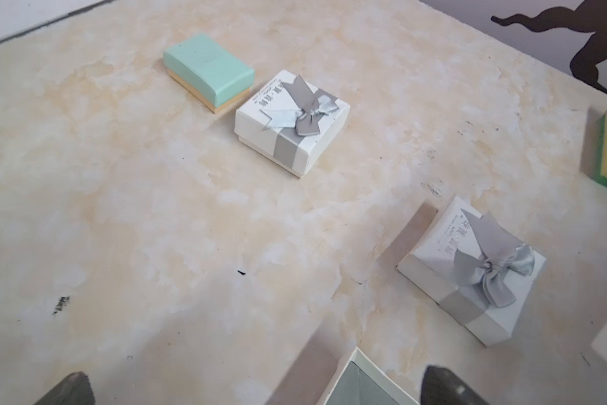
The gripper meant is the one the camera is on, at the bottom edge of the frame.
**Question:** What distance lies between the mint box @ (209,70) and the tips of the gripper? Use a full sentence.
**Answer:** The gap from the gripper tips to the mint box @ (209,70) is around 289 millimeters.

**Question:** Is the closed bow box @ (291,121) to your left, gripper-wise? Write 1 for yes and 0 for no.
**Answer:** 0

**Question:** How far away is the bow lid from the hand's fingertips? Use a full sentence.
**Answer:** The separation between the fingertips and the bow lid measures 206 millimeters.

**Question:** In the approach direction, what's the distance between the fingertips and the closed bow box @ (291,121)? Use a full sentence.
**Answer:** Counting only the direction the gripper points, the closed bow box @ (291,121) is ahead of the jaw tips by 220 millimeters.

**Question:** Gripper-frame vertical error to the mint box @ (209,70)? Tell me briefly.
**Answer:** It's 40 millimeters up in the gripper's frame.

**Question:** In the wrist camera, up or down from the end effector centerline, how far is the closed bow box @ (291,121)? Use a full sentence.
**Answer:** For the arm to point straight at the closed bow box @ (291,121), its up/down shift in the gripper's own frame is 10 millimeters up.

